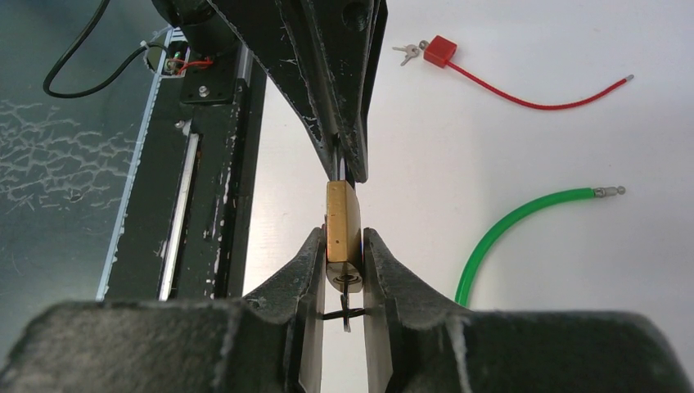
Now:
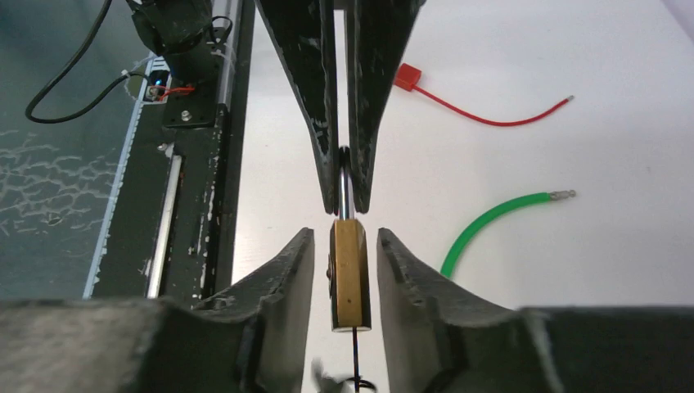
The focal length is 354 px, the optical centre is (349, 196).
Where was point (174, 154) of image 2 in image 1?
[191, 132]
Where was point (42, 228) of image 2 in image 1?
[64, 204]
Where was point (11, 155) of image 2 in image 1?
[36, 129]
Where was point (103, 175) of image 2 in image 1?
[122, 152]
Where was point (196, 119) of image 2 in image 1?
[214, 95]
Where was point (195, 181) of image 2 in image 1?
[211, 161]
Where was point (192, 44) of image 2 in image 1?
[209, 14]
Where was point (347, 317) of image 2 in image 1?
moved
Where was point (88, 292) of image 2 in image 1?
[107, 271]
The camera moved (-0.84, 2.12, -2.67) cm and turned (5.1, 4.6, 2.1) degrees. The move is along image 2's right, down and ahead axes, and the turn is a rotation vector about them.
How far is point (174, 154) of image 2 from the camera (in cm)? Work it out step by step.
In image 1: (191, 132)
Lens distortion: small
With the camera's turn undone = (191, 132) rotated by (-5.1, -4.6, -2.1) degrees = (156, 169)
Disparity in x = 156 - 174 = -18 px
Pixels from centre = 156 - 349 = -193 px
Depth = (focal length · move right - pixels from centre · move ahead) / disparity = (354 · (-0.84) - (-193) · (-2.67)) / (-18) = (-297.36 - 515.31) / (-18) = -812.67 / (-18) = 45.1 cm
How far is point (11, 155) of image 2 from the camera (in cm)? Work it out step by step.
In image 1: (36, 129)
Lens distortion: small
With the camera's turn undone = (36, 129) rotated by (-5.1, -4.6, -2.1) degrees = (-16, 170)
Disparity in x = -16 - 11 = -27 px
Pixels from centre = -16 - 349 = -365 px
Depth = (focal length · move right - pixels from centre · move ahead) / disparity = (354 · (-0.84) - (-365) · (-2.67)) / (-27) = (-297.36 - 974.55) / (-27) = -1271.91 / (-27) = 47.1 cm
